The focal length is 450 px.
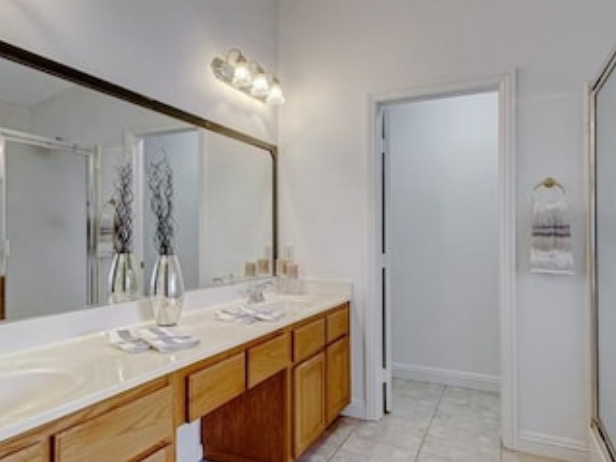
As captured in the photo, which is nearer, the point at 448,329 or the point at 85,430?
the point at 85,430

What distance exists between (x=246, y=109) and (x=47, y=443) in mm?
2087

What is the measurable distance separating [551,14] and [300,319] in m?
2.14

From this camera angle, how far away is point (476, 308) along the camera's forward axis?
347cm

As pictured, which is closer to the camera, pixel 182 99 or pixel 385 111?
pixel 182 99

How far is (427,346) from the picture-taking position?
11.8 ft

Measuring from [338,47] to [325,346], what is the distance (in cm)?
188

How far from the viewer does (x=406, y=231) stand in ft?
12.2

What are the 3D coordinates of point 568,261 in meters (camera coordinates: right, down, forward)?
(1.37, 0.17, 2.42)

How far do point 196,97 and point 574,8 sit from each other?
207 cm

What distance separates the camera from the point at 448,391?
11.2ft

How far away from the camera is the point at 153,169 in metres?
1.98

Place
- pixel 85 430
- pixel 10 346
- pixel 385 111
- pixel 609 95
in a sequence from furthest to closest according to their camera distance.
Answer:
pixel 385 111, pixel 609 95, pixel 10 346, pixel 85 430

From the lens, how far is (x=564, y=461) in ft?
7.92

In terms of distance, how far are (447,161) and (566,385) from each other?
70.6 inches

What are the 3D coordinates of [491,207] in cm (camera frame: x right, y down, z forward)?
(137, -17, 342)

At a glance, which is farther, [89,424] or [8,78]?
[8,78]

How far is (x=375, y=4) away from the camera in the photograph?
9.34 ft

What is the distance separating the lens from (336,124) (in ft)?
9.52

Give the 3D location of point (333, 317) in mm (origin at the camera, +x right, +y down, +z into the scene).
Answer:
(137, 507, 2575)

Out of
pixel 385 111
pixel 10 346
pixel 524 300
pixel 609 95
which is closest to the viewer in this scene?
pixel 10 346

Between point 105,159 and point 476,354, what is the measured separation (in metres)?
2.97

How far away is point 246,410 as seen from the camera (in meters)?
2.20
